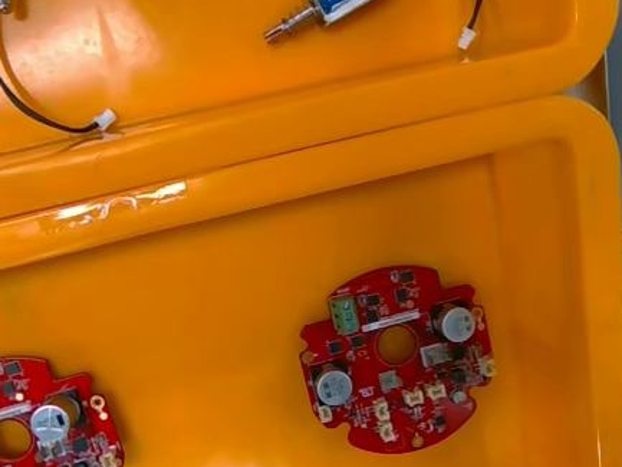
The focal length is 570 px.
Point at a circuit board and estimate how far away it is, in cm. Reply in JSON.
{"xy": [348, 365], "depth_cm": 26.8}
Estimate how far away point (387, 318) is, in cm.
26.7
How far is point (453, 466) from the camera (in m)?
0.30
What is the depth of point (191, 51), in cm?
22.8
